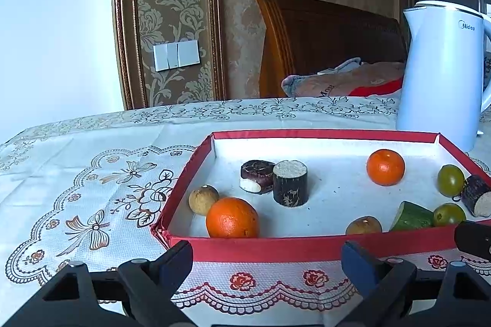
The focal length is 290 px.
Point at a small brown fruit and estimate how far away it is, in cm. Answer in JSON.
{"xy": [203, 199], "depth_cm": 25.2}
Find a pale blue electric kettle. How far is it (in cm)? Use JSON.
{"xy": [447, 73], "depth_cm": 35.1}
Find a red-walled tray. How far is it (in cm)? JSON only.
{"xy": [266, 248], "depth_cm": 19.9}
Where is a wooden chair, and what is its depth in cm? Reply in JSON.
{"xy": [320, 39], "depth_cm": 134.0}
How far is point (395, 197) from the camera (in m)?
0.279
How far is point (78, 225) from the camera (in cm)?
25.1
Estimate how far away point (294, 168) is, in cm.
27.1
